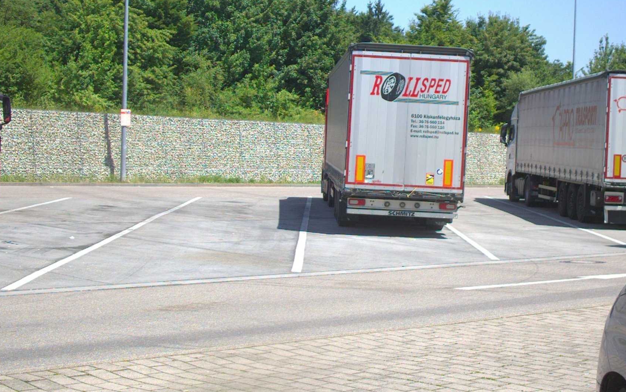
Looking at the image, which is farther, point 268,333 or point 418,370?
point 268,333

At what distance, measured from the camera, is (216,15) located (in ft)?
187

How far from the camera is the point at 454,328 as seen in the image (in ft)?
36.2

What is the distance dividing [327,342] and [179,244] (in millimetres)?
12765

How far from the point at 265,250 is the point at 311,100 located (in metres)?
37.0

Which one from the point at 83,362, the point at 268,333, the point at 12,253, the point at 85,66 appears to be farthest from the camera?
the point at 85,66

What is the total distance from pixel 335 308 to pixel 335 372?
513 centimetres

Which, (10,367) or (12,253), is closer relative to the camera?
(10,367)

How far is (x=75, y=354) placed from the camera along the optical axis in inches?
391

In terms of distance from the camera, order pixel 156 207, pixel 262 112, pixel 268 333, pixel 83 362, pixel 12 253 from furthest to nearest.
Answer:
1. pixel 262 112
2. pixel 156 207
3. pixel 12 253
4. pixel 268 333
5. pixel 83 362

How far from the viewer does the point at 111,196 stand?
38226 mm

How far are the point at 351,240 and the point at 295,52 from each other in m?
34.2

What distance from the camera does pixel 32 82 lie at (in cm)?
4870

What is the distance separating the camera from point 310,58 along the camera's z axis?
5994 centimetres

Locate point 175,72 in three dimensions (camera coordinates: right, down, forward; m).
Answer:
(-5.69, -5.07, 52.56)

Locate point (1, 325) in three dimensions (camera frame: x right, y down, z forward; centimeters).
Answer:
(-295, 121, 1205)

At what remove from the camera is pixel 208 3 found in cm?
5693

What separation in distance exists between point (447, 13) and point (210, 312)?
58.2 meters

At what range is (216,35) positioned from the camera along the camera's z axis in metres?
56.0

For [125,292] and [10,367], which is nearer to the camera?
[10,367]

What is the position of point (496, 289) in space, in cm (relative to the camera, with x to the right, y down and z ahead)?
(242, 121, 1664)

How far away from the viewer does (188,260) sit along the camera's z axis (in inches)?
785

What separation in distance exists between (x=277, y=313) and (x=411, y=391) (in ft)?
17.3
